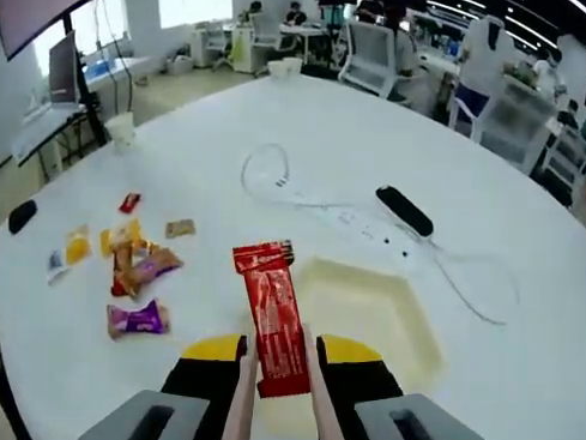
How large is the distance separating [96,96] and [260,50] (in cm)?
329.0

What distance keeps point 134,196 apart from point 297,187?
289 millimetres

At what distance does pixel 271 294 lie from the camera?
0.458 feet

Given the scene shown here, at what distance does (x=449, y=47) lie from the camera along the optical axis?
369.4cm

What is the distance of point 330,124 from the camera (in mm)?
606

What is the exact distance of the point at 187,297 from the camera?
28.2 centimetres

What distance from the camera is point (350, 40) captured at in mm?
1502

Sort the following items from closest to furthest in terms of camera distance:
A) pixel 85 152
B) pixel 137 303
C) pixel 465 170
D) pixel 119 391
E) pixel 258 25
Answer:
1. pixel 119 391
2. pixel 137 303
3. pixel 465 170
4. pixel 85 152
5. pixel 258 25

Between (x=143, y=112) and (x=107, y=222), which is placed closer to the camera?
(x=107, y=222)

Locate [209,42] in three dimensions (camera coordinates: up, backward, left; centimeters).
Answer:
(310.1, -347.6, 142.8)

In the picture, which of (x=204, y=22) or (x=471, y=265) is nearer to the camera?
(x=471, y=265)

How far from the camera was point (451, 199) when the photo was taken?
1.429 feet

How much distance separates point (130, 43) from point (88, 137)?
2.48m

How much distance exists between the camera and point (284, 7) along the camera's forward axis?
4304mm

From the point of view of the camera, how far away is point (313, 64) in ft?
10.84

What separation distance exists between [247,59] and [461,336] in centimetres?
402.0

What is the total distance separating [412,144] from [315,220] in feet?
1.25

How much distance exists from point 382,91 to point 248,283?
1.84m

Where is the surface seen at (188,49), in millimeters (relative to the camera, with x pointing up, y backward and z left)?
(3201, -3698, 1918)

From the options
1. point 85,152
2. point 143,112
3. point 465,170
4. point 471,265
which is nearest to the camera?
point 471,265

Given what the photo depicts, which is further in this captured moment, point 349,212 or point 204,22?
point 204,22

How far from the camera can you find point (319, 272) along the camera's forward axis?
296 millimetres

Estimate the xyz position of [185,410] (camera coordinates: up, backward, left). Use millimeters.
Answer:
(-53, -51, 29)
